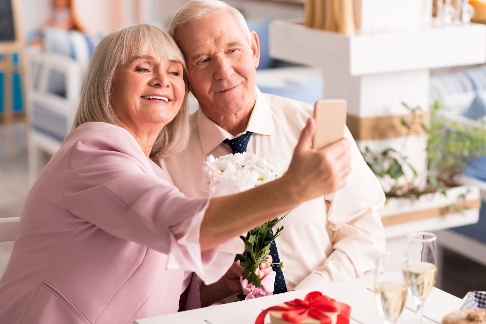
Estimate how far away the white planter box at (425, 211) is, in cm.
265.9
